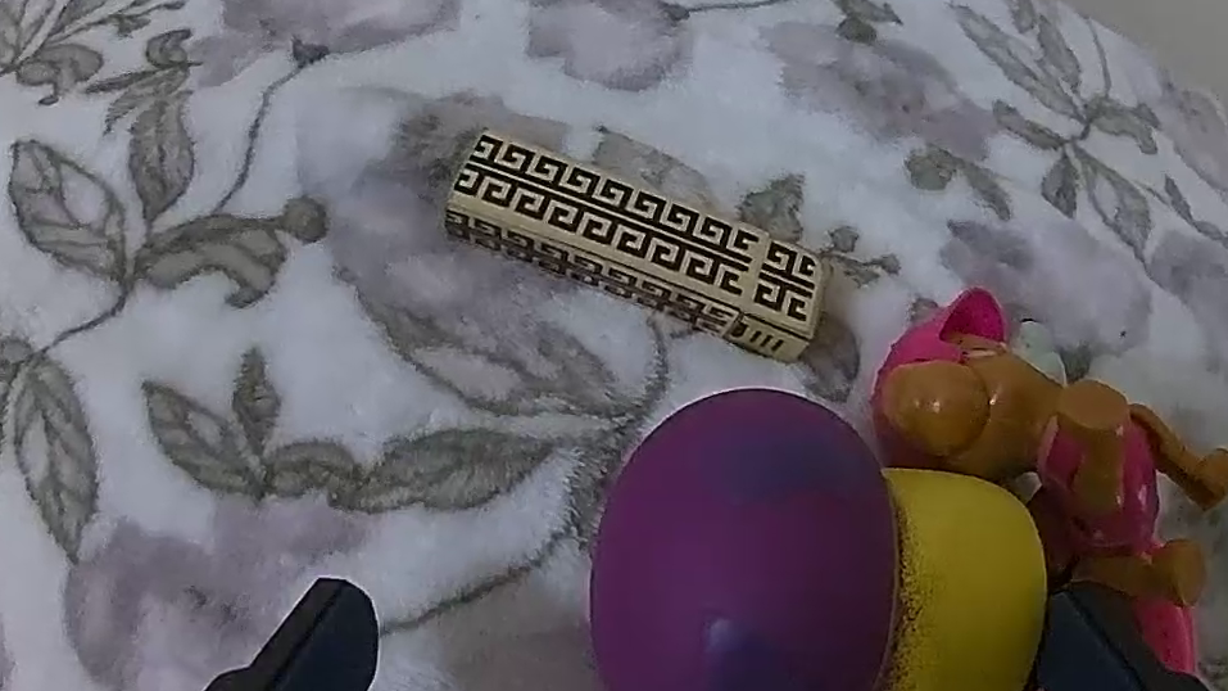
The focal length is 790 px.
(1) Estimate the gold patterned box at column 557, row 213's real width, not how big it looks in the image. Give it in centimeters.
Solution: About 2.3 cm, judging by the image.
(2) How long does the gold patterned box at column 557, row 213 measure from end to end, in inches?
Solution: Approximately 3.1 in.
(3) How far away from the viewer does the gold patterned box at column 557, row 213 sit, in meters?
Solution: About 0.154 m from the camera.
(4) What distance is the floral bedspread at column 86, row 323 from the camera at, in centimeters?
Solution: About 12.9 cm from the camera.
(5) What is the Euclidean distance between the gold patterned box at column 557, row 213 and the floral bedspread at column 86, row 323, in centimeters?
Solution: It's about 10.6 cm.
